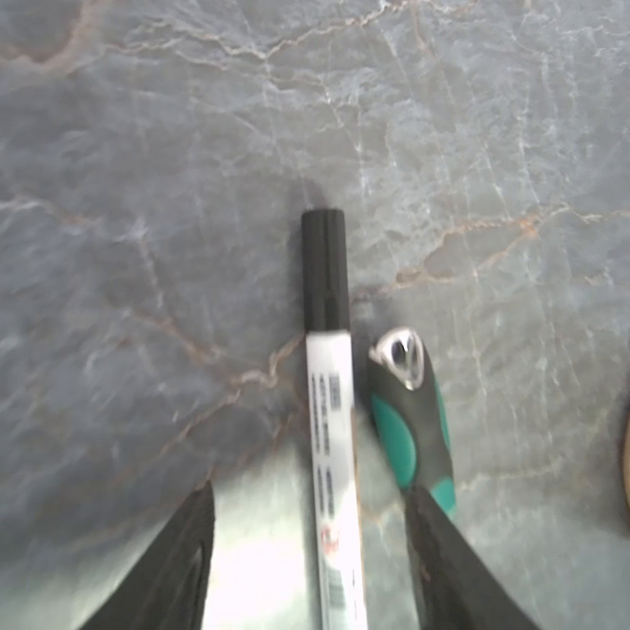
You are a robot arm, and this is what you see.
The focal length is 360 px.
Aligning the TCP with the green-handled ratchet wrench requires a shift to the right.
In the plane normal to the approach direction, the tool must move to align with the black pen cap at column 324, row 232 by 0.7 cm to the right and 6.0 cm up.
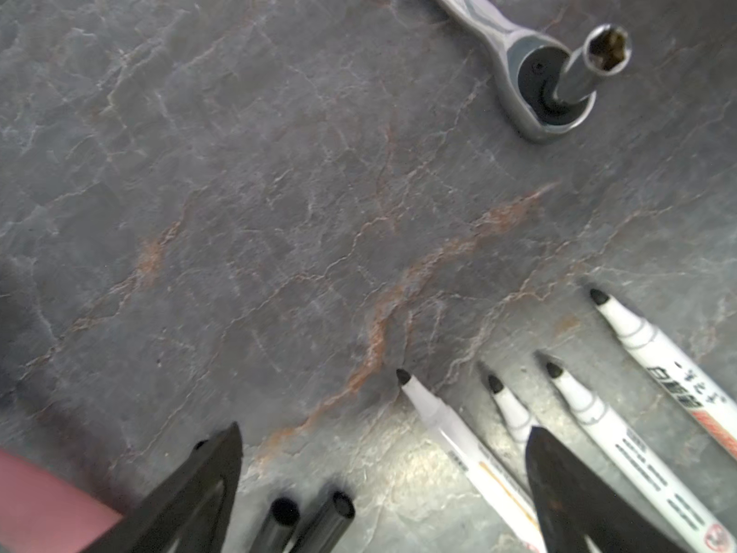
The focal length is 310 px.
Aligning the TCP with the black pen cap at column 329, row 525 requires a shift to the left.
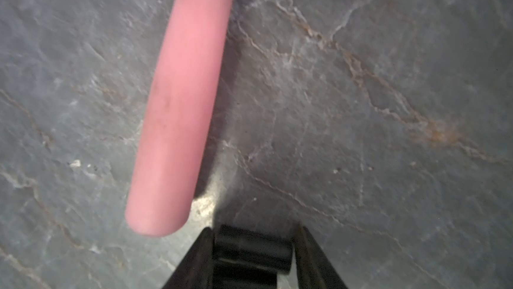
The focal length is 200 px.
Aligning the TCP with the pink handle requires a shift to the left.
